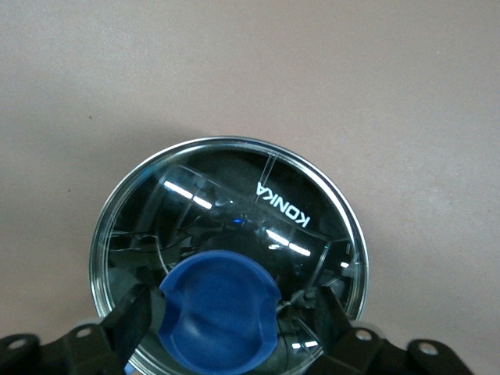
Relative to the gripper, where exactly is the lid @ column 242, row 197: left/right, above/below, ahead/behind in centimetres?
0 cm to the right; 6 cm up; 3 cm forward
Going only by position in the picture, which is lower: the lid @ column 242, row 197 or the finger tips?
the finger tips
